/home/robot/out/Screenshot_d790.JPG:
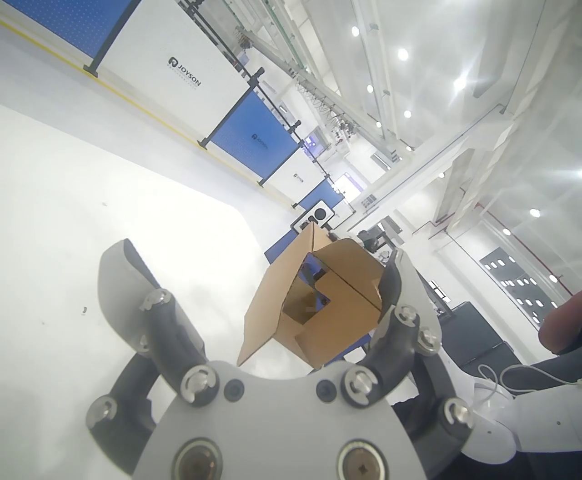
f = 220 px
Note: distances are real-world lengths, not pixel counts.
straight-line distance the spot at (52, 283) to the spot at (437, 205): 8.32 metres
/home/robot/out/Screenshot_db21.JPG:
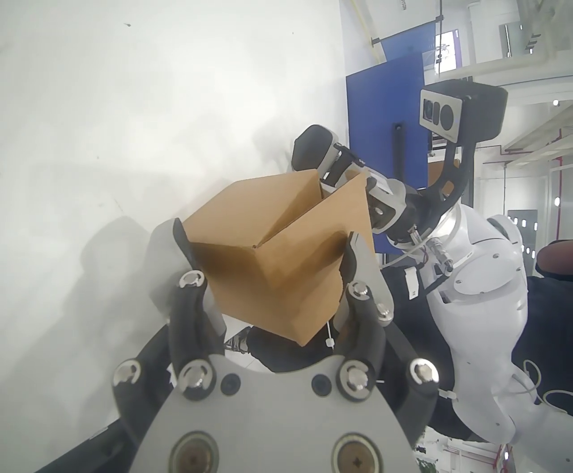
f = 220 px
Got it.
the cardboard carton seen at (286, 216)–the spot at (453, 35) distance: 6.76 metres
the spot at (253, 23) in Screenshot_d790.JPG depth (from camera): 4.95 metres
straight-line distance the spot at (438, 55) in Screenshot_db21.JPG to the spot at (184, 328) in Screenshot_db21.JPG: 5.75 metres
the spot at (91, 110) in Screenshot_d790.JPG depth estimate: 1.75 metres
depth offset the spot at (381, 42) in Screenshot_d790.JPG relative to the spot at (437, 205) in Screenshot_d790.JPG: -2.62 metres
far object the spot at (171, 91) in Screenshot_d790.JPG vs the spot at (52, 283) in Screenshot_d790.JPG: The spot at (171, 91) in Screenshot_d790.JPG
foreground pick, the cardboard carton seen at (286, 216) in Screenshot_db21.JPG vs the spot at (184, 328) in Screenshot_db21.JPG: The spot at (184, 328) in Screenshot_db21.JPG
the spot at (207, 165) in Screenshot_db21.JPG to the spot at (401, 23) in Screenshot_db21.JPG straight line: 4.90 metres
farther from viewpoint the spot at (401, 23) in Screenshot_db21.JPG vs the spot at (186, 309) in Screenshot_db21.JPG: The spot at (401, 23) in Screenshot_db21.JPG
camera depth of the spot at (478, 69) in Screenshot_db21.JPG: 3.83 metres
